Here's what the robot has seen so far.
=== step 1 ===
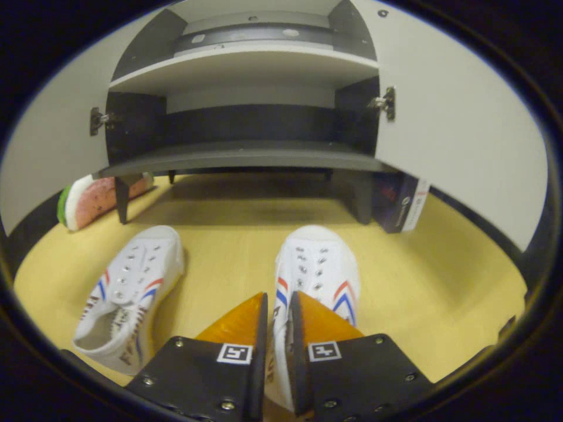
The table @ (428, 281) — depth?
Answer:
approximately 175 millimeters
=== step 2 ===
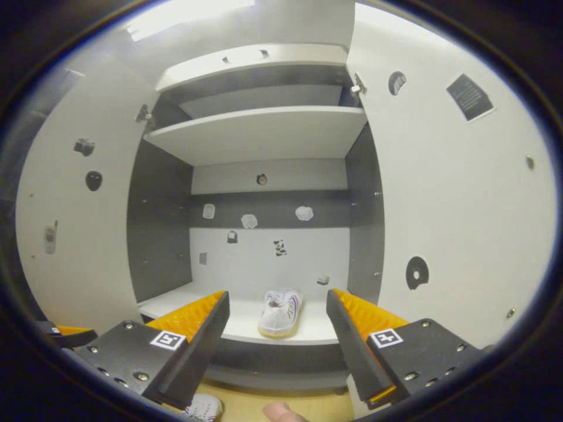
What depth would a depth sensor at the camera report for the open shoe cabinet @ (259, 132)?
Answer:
approximately 393 millimeters
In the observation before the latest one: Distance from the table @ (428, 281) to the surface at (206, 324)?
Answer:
approximately 274 millimeters
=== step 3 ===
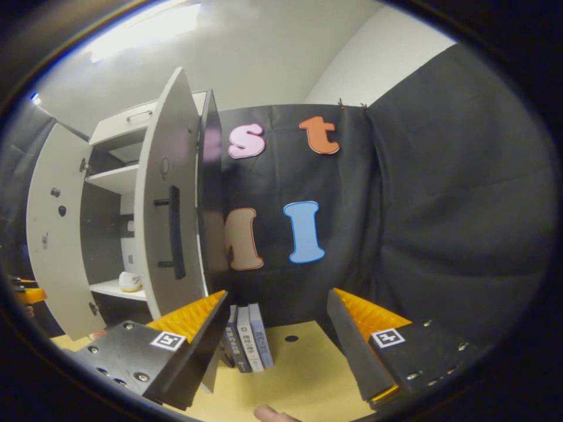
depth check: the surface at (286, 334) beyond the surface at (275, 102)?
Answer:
no
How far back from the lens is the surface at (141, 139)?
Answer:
approximately 519 millimeters
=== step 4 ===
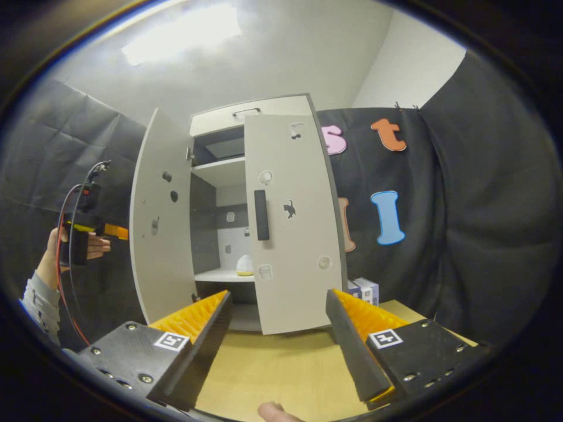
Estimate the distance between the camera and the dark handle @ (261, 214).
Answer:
approximately 502 millimeters
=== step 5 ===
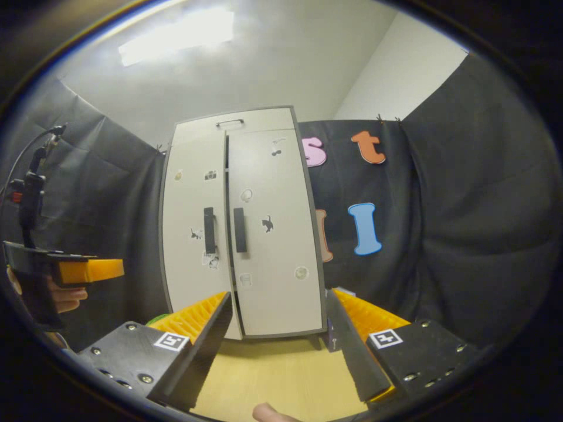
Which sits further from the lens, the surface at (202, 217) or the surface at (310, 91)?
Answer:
the surface at (310, 91)
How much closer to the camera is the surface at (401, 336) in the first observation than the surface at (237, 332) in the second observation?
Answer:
146 millimeters
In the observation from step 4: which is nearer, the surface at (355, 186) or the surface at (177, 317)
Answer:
the surface at (177, 317)
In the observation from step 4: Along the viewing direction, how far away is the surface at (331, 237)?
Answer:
approximately 524 millimeters
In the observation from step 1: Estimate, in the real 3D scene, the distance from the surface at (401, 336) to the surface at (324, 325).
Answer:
approximately 118 millimeters
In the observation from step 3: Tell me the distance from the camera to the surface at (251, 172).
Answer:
approximately 900 millimeters
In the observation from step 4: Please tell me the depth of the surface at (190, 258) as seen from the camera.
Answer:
approximately 561 millimeters
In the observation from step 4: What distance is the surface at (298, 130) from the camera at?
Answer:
approximately 596 millimeters
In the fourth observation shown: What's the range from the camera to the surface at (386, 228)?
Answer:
approximately 886 millimeters
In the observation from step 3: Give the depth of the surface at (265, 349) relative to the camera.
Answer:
approximately 440 millimeters
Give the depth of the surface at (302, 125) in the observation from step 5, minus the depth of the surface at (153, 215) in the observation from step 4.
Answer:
764 millimeters
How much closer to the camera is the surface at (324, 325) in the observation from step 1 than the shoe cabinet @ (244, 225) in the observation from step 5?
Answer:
461 millimeters
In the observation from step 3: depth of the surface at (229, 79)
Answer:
approximately 1548 millimeters
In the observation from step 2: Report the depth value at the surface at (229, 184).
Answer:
approximately 580 millimeters
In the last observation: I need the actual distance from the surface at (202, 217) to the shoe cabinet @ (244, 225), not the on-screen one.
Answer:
approximately 139 millimeters
